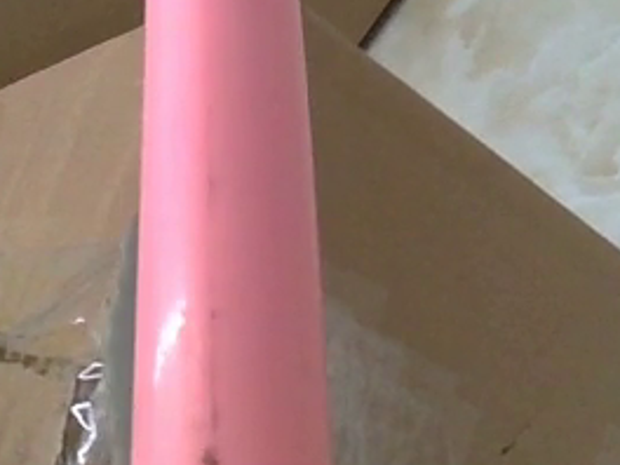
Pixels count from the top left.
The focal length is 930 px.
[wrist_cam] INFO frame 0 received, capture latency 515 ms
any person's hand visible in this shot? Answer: No, there's no hand in view.
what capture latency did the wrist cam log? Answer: 515 ms
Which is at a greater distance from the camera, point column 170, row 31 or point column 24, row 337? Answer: point column 24, row 337
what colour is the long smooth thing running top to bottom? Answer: It's pink.
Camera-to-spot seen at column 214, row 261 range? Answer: 60mm
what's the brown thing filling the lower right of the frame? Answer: A cardboard box.
